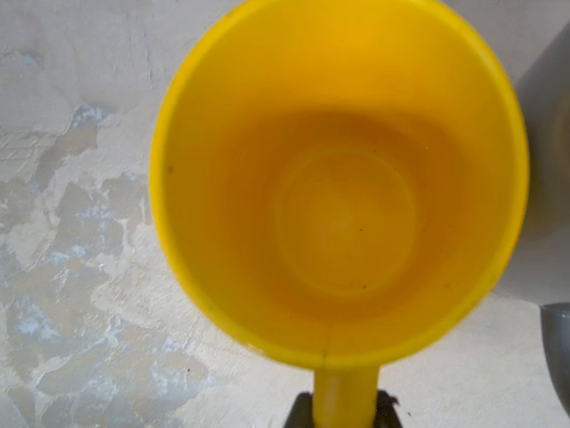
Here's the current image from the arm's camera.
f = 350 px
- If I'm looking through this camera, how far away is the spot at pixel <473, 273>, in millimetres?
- From where the picture was taken, the spot at pixel <473, 273> is about 69 mm away.
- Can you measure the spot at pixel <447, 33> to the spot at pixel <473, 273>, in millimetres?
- The estimated distance from the spot at pixel <473, 273> to the spot at pixel <447, 33> is 50 mm.
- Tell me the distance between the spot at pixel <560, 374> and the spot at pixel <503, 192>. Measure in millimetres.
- The spot at pixel <503, 192> lies at a distance from the spot at pixel <560, 374> of about 88 mm.
